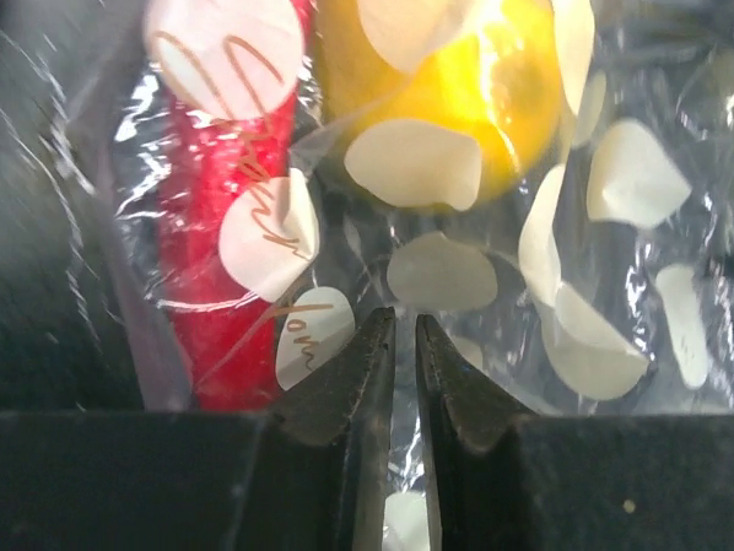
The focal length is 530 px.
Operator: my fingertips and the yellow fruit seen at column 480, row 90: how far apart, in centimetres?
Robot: 6.7 centimetres
